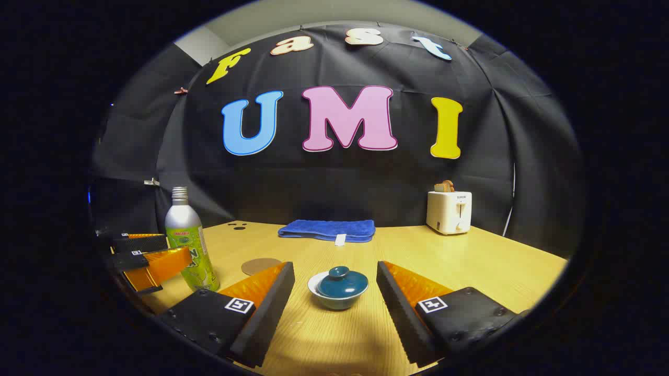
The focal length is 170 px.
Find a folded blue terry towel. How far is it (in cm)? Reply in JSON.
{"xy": [327, 230], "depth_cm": 61.9}
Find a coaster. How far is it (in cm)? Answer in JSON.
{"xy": [260, 266], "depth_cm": 31.6}
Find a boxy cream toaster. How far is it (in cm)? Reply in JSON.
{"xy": [449, 211], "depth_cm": 49.6}
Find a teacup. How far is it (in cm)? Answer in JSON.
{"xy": [337, 289], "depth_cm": 17.6}
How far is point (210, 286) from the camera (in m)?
0.173
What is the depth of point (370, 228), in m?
0.603
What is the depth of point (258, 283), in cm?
9.7
